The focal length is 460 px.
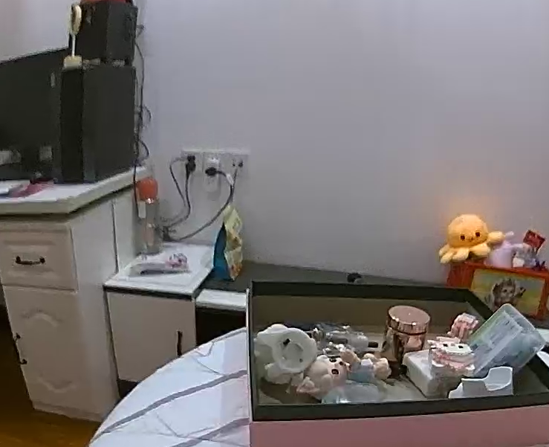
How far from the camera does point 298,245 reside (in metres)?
1.635

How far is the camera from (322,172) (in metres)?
1.565

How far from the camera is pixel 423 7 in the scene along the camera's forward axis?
1.371 metres

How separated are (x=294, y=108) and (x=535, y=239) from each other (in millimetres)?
953

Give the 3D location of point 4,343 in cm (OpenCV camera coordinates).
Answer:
(-123.9, 46.0, 176.4)

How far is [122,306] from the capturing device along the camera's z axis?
136.2cm

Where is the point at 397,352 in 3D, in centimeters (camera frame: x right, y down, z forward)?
(13.0, 13.5, 45.7)

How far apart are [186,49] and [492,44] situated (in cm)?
103.5

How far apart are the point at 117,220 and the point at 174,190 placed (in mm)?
282

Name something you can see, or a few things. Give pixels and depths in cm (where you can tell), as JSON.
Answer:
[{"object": "rose-gold jar", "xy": [407, 329], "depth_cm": 44.8}, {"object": "orange plush octopus", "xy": [469, 236], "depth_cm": 135.5}, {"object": "clear blue-tinted case", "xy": [509, 341]}, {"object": "small doll", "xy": [339, 375], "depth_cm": 38.5}, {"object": "white plush toy", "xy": [282, 349], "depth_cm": 38.7}, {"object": "pink box", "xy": [405, 433], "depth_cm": 31.7}]

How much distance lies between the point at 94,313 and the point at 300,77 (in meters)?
0.996

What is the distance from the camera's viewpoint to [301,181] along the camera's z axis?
1.583 meters

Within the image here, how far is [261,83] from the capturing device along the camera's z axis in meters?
1.523

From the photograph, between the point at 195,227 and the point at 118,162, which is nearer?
the point at 118,162

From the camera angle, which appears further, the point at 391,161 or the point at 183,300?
the point at 391,161

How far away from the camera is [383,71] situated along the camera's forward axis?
4.753ft

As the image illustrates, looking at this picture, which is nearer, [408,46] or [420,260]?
[408,46]

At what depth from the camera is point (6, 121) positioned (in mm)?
1522
